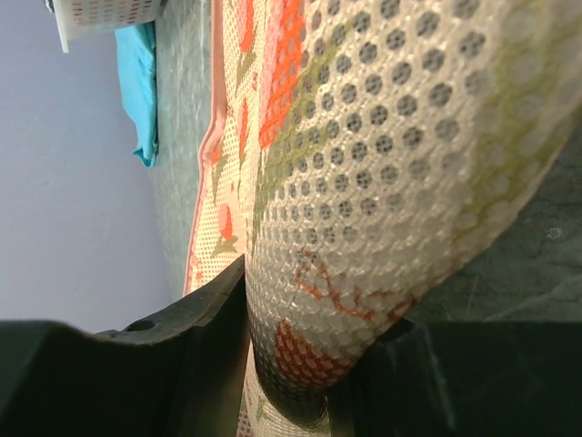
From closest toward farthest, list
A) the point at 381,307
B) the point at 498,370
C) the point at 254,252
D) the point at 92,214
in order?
the point at 498,370, the point at 381,307, the point at 254,252, the point at 92,214

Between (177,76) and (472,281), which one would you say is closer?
(472,281)

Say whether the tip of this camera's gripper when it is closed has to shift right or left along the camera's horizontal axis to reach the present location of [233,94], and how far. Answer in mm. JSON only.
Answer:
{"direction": "left", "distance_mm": 25}

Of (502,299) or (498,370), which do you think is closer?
(498,370)

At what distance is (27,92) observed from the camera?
0.644 m

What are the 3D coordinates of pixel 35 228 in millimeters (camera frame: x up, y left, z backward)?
(-23, 484, -652)

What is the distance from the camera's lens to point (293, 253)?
0.233 ft

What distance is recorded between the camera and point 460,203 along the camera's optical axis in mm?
51

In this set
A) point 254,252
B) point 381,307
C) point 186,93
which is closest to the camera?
point 381,307

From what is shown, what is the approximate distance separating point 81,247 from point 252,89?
68.5 centimetres

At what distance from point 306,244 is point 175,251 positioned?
1.856 feet

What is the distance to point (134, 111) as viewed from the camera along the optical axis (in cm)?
60.2

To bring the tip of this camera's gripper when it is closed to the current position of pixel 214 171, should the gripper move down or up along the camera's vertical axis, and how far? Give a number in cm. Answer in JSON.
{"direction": "up", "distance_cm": 4.4}

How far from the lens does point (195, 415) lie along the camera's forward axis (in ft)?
0.235

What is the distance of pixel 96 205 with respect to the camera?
2.301 feet

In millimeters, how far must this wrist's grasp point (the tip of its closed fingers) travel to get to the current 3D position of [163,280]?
690

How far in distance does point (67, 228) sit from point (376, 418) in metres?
0.768

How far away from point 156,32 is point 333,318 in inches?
19.44

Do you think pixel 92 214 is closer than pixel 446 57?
No

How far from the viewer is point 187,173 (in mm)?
432

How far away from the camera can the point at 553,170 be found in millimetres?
94

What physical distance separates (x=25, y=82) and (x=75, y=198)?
22.2 centimetres

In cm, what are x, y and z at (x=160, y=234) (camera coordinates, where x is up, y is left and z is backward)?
(-3.5, 27.5, -71.2)

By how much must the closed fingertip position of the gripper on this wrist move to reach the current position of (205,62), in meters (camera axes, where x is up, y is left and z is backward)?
(0.154, 0.076, -0.163)

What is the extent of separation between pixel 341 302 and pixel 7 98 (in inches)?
31.67

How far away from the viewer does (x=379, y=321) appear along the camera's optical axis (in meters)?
0.065

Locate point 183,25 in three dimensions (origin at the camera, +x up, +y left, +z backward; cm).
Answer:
(18.8, 11.4, -34.9)
